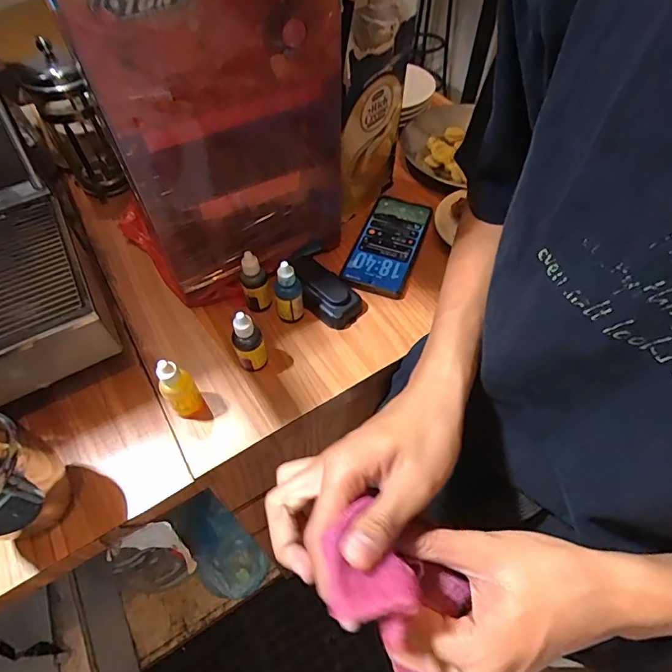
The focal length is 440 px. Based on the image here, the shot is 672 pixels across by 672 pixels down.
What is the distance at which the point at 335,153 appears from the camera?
0.46m

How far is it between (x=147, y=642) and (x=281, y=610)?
341 mm

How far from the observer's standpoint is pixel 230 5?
0.30 metres

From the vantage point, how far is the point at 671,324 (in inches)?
8.07

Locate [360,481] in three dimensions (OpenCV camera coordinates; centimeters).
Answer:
(1.4, 8.5, 26.1)

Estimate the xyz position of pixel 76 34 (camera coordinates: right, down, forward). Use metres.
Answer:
(-0.165, -0.192, 0.267)

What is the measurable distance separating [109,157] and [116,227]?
0.417ft

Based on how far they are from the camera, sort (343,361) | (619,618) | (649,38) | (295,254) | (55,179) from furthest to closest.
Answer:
(55,179)
(295,254)
(343,361)
(619,618)
(649,38)

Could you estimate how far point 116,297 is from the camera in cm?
52.1

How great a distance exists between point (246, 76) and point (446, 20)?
2579 mm

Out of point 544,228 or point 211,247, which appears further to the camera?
point 211,247

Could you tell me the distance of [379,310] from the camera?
0.52m

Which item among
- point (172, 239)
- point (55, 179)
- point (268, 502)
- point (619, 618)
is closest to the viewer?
point (619, 618)

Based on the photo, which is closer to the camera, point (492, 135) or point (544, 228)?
point (544, 228)

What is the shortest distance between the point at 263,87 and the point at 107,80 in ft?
0.40

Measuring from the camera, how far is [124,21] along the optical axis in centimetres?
27.7

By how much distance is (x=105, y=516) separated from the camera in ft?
1.27

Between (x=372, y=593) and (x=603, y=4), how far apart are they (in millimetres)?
286

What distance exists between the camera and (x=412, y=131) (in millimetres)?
710

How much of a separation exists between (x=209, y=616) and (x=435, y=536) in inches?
44.91

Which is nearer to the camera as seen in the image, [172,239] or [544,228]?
[544,228]

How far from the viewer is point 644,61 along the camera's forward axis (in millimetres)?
179

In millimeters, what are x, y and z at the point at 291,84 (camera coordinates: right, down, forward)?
(-39, -215, 369)
